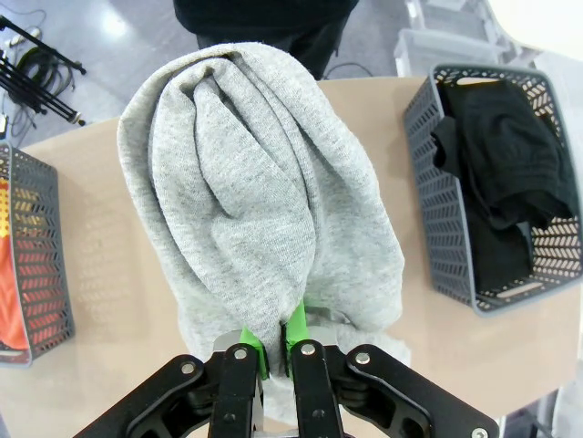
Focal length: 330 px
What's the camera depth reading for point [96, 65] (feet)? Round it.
Around 4 ft
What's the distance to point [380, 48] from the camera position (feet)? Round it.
Around 5 ft
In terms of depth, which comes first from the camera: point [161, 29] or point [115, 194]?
Point [115, 194]
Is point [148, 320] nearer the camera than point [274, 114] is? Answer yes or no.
No
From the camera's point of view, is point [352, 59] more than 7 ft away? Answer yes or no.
No
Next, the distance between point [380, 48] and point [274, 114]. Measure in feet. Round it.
Around 5 ft
